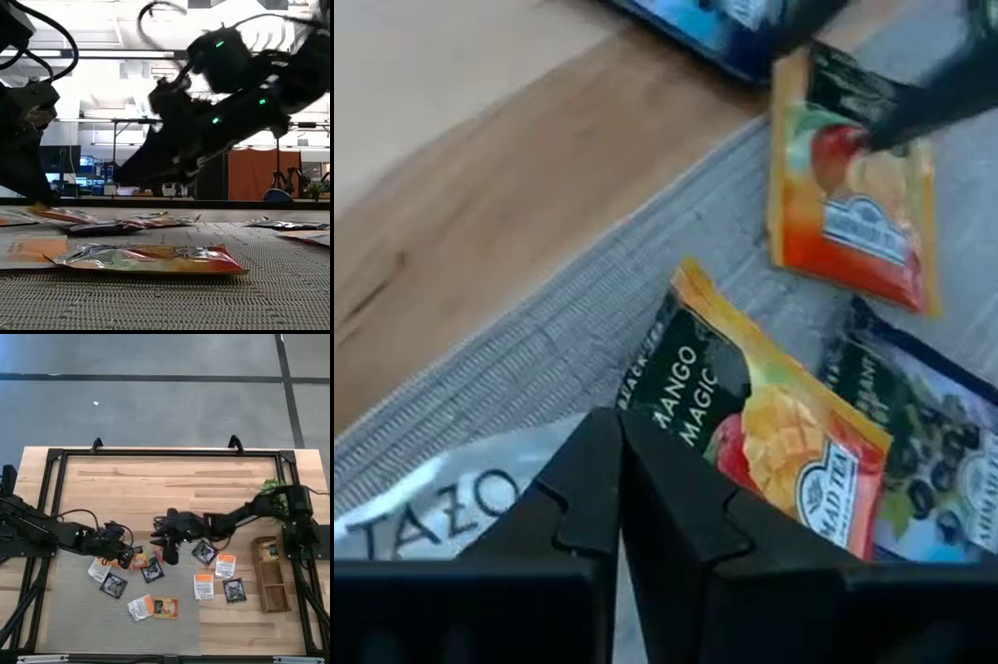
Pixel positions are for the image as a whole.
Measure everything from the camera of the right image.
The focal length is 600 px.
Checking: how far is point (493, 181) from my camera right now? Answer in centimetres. 13.1 centimetres
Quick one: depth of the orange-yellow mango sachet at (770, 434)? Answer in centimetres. 14.3 centimetres
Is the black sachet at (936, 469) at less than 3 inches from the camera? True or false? false
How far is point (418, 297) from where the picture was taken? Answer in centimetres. 11.6 centimetres
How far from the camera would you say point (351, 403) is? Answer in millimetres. 105 millimetres
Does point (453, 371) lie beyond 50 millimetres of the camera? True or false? true
